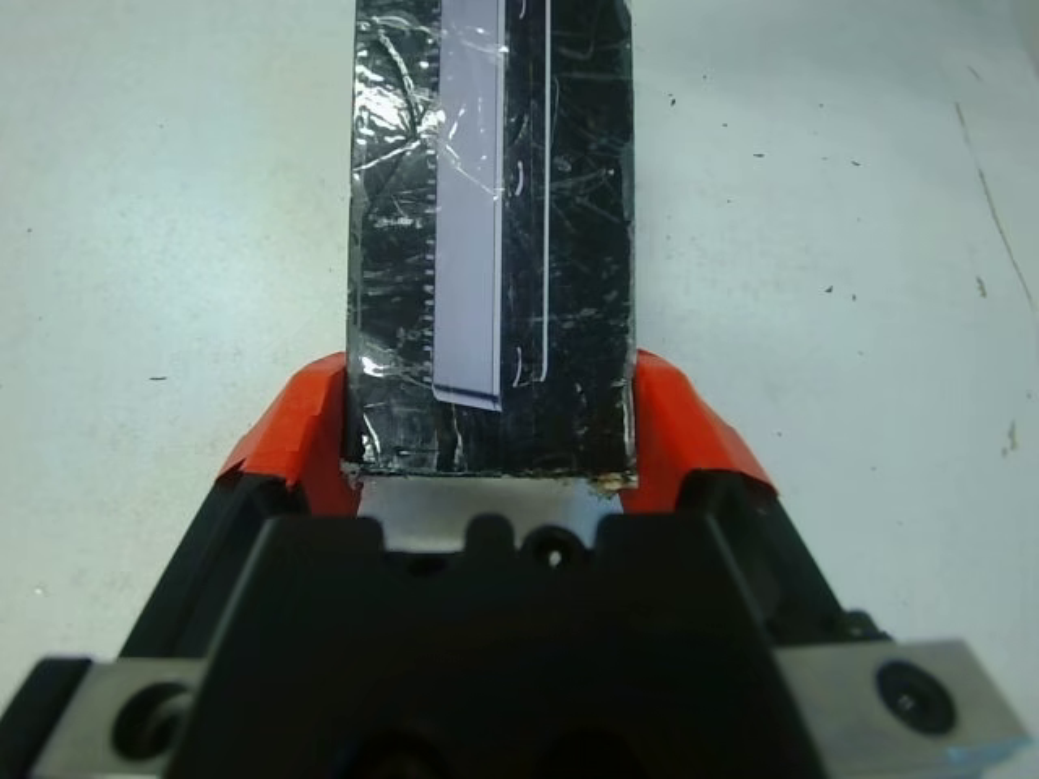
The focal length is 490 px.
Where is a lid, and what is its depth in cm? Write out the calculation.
Location: (487, 210)
Opposite edges: (351, 238), (631, 242)
Size in pixels = √((631 − 351)² + (242 − 238)²) = 280 px
Real size ≈ 6.0 cm
Distance from the camera = focal length × real size ÷ size in pixels = 490 × 6.0 ÷ 280 = 10.5 cm
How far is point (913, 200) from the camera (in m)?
0.175
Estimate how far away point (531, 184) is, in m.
0.105
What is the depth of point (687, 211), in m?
0.161
